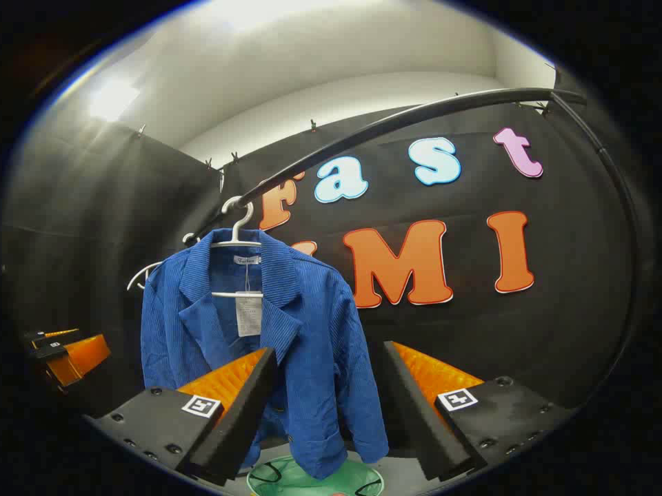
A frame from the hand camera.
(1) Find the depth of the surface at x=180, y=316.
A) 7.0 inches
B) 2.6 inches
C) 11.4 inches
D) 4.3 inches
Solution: C
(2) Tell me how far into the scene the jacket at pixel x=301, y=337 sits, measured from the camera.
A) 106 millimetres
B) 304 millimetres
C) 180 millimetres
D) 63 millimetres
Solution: B
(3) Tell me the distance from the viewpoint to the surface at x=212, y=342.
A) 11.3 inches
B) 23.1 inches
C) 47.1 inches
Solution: A
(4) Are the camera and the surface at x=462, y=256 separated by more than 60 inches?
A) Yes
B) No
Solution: B
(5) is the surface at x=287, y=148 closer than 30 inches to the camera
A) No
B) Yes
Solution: A
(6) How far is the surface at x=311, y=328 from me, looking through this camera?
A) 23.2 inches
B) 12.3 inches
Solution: B
